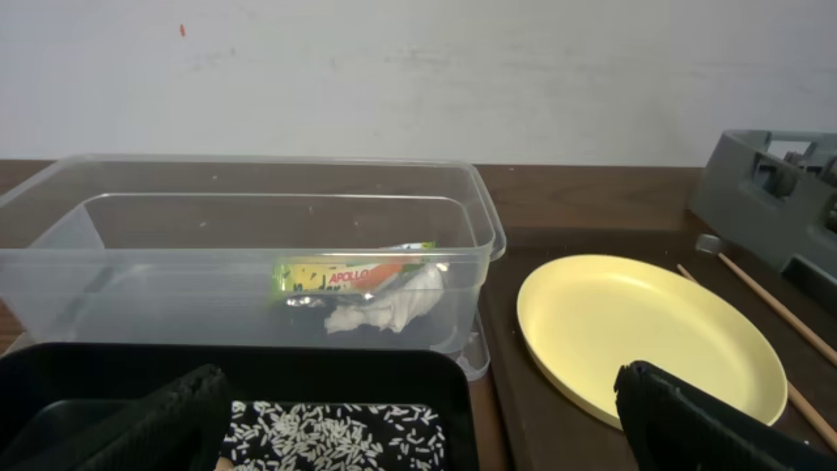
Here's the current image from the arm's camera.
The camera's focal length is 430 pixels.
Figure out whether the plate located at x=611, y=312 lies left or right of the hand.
right
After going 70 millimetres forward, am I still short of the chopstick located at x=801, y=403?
yep
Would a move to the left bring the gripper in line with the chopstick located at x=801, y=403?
nope
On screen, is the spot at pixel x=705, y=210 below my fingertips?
nope
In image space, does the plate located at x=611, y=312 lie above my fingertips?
yep
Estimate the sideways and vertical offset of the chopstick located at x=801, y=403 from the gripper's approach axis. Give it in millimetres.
right by 260 millimetres, down by 158 millimetres
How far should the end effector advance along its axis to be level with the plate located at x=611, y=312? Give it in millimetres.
223 millimetres
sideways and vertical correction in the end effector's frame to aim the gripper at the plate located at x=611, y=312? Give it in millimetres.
right by 161 millimetres, down by 143 millimetres
